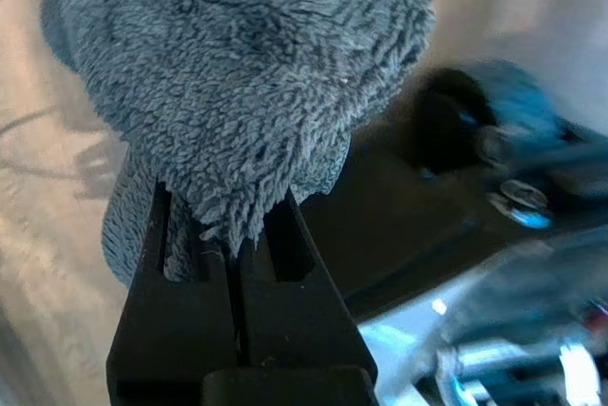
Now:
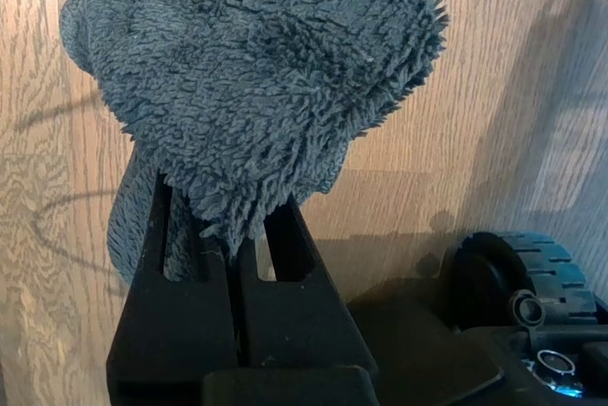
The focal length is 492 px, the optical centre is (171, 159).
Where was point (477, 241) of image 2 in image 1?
[441, 80]
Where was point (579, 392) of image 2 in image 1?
[544, 219]
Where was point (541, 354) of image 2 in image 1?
[504, 185]
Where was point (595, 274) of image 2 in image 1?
[555, 90]
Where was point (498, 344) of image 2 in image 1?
[467, 186]
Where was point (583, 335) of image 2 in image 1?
[545, 161]
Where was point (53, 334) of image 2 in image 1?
[33, 247]
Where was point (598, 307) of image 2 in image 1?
[559, 127]
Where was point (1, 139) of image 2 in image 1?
out of view
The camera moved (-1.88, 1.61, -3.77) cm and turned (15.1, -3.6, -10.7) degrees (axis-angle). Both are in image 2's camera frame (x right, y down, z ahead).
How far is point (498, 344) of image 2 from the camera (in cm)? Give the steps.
Match in image 1: (467, 186)
Lens distortion: small
Corrected for the turn = (467, 186) rotated by (-15.1, 3.6, 10.7) degrees = (509, 390)
Parallax in y = 390 - 344 = 46 px
Pixels from centre = 390 - 159 = 231 px
Depth = (focal length * move down - pixels from centre * move ahead) / parallax = (492 * 1.61 - 231 * (-3.77)) / 46 = (792.12 - (-870.87)) / 46 = 1662.99 / 46 = 36.2 cm
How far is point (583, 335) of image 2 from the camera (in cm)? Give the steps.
Match in image 1: (545, 161)
Lens distortion: small
Corrected for the turn = (545, 161) rotated by (-15.1, 3.6, 10.7) degrees = (600, 379)
Parallax in y = 379 - 335 = 44 px
Pixels from centre = 379 - 159 = 220 px
Depth = (focal length * move down - pixels from centre * move ahead) / parallax = (492 * 1.61 - 220 * (-3.77)) / 44 = (792.12 - (-829.4)) / 44 = 1621.52 / 44 = 36.9 cm
